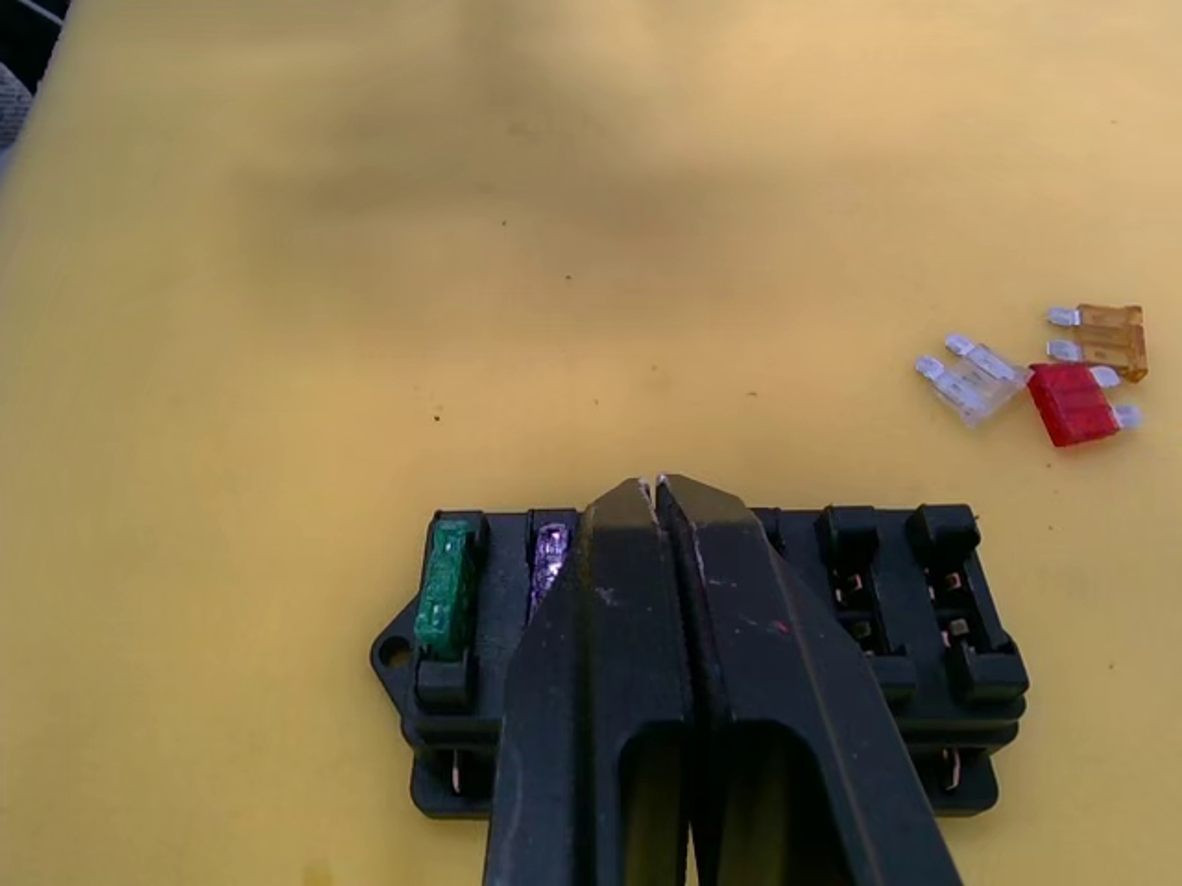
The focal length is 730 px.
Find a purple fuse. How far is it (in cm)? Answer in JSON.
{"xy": [551, 543], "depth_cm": 13.3}
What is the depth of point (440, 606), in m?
0.119
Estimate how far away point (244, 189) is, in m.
0.195
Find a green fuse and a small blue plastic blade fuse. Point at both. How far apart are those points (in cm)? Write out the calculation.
Green fuse: pixel (449, 582), depth ≈ 12.2 cm
Small blue plastic blade fuse: pixel (983, 379), depth ≈ 16.7 cm
Gap in the image plane ≈ 12.1 cm
Depth gap = 16.7 − 12.2 = 4.5 cm
Distance = √(gap in the image plane² + depth gap²) = √(12.1² + 4.5²) = 12.9 cm
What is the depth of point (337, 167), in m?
0.199
